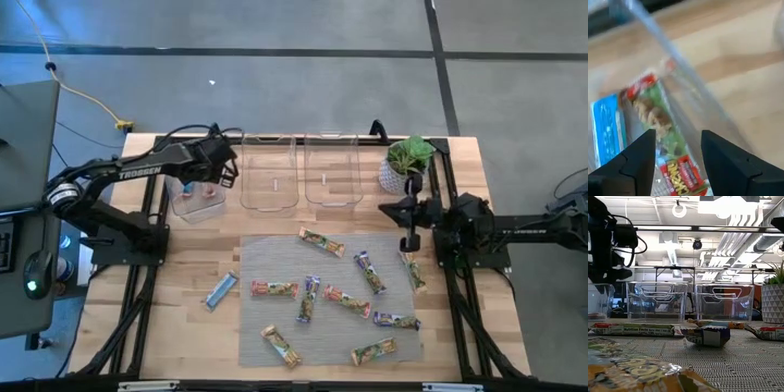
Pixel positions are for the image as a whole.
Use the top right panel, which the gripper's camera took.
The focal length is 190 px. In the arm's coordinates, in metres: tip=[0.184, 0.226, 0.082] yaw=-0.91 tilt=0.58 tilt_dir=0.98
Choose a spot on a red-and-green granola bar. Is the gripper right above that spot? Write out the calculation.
Red-and-green granola bar: pixel (650, 114)
Spot straight below the gripper: (691, 141)
Offset right in the image ≈ -0.041 m
Offset up in the image ≈ 0.028 m
Image right, in the arm's axes = (cos(yaw), sin(yaw)) = (cos(-0.91), sin(-0.91)) = (0.614, -0.790)
Image up, in the arm's axes = (-sin(yaw), cos(yaw)) = (0.790, 0.614)
Move = offset right · image right + offset up · image up = -0.041 · (0.614, -0.790) + 0.028 · (0.790, 0.614) = (-0.003, 0.050) m
New position = tip + move = (0.184, 0.226) + (-0.003, 0.050) = (0.181, 0.276) m
Distance to move = √((-0.003)² + 0.050²) = 0.050 m
Lined up (within 0.02 m)? 0.050 ≥ 0.02, so no
